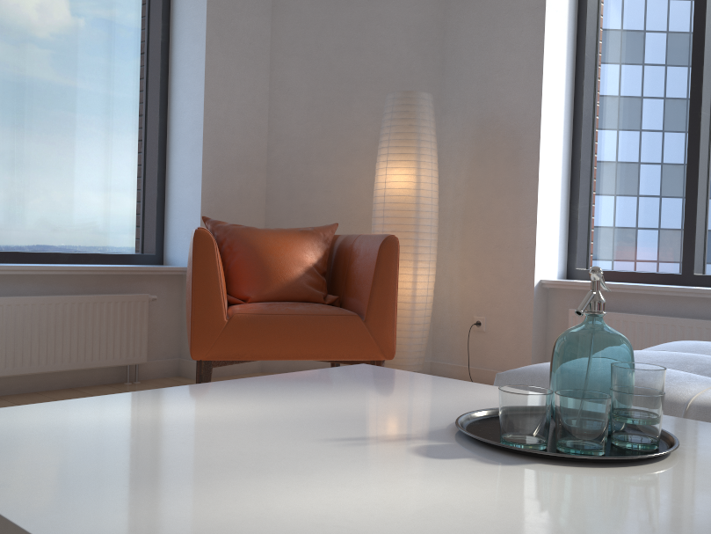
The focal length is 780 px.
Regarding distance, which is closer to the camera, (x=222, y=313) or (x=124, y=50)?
(x=222, y=313)

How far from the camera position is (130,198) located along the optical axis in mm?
4359

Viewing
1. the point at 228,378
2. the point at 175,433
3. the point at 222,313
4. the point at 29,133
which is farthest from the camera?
the point at 228,378

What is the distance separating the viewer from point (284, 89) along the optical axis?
176 inches

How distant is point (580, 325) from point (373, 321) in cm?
207

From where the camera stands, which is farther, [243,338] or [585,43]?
[585,43]

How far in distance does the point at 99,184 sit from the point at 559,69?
8.36 ft

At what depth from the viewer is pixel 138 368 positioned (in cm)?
400

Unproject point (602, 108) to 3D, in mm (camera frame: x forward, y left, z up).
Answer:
(4329, -1360, 872)

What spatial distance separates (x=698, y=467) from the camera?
106cm

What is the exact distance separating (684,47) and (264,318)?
2592 millimetres

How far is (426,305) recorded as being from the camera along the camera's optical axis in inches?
160

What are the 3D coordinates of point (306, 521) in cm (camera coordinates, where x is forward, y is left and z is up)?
(79, 5, -26)

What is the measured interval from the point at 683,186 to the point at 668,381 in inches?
94.3

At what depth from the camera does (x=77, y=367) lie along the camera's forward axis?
3710 mm

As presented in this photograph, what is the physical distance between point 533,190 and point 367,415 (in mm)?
2997

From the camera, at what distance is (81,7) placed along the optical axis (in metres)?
4.10

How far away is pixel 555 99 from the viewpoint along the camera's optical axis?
4.17 m

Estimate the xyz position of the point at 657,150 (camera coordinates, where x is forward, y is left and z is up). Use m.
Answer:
(4.12, -1.58, 0.61)

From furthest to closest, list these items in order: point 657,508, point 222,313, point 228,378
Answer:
point 228,378 > point 222,313 > point 657,508

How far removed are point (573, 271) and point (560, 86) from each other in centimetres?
100

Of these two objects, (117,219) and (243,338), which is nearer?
(243,338)

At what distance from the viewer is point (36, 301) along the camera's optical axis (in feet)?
11.6
